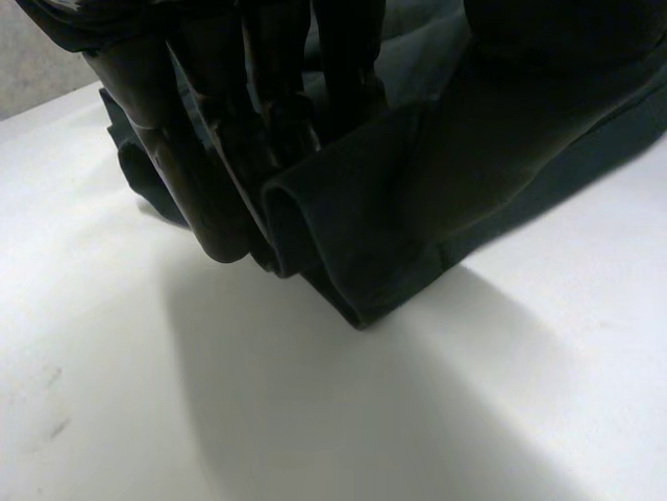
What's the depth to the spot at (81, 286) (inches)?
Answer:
approximately 11.3 inches
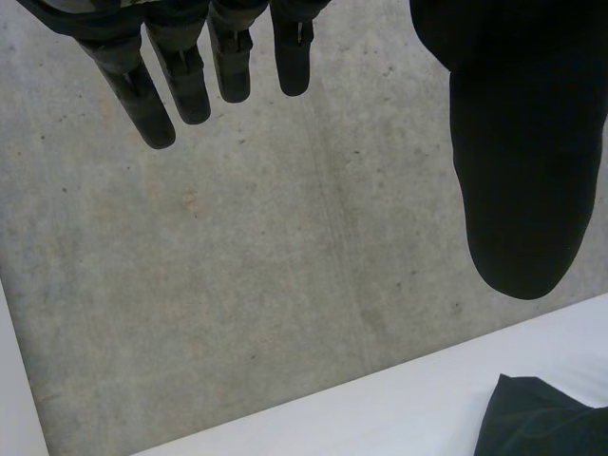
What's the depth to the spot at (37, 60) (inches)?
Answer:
approximately 24.3 inches
